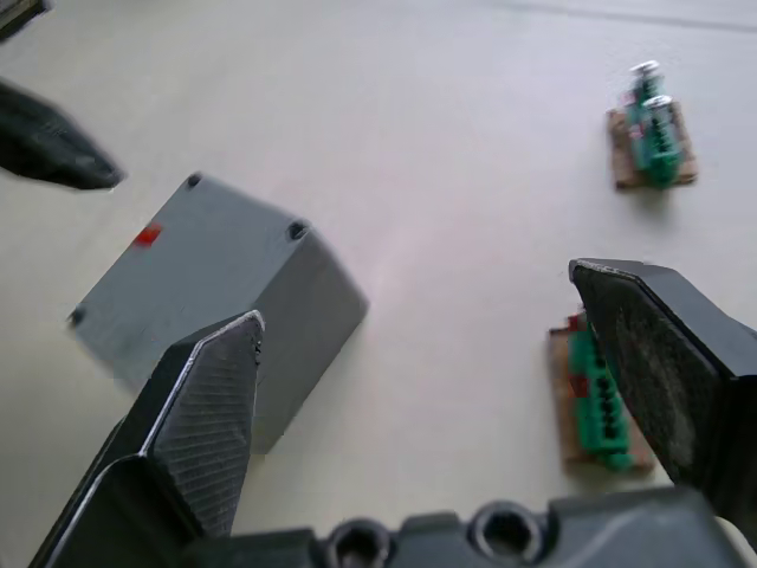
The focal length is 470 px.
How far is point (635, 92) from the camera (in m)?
0.181
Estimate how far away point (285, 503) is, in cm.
15.9
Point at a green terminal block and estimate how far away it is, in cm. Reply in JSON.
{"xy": [655, 144], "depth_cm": 16.5}
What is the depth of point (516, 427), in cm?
14.4
